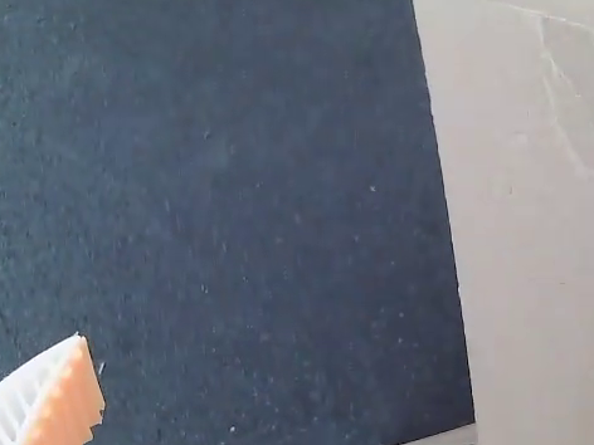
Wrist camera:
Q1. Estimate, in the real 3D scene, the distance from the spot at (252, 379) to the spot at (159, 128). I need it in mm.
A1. The distance is about 113 mm.

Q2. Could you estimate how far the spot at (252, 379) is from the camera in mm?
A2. Approximately 264 mm.

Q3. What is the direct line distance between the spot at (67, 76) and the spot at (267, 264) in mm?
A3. About 129 mm apart.

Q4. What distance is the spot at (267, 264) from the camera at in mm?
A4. Roughly 279 mm from the viewpoint.

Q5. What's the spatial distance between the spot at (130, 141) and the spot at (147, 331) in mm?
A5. ~82 mm

